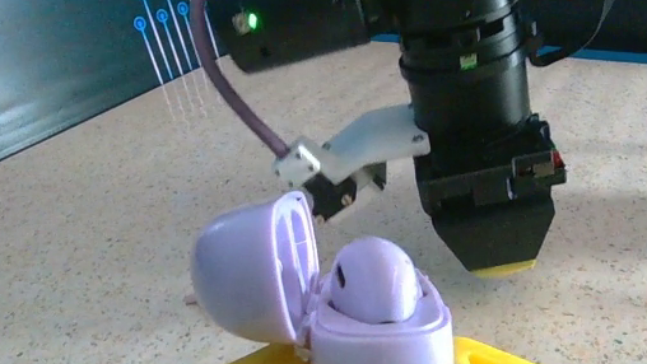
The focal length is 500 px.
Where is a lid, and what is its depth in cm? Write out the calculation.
Position in the image: (255, 260)
Opposite edges: (245, 206), (266, 342)
Apparent size = sqrt((266 - 245)^2 + (342 - 206)^2) = 138 px
Physical size: about 1.8 cm
Depth = focal length * physical size / apparent size = 500 * 1.8 / 138 = 6.5 cm
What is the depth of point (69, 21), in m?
0.580
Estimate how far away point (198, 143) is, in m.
0.529
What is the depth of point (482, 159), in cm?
21.9
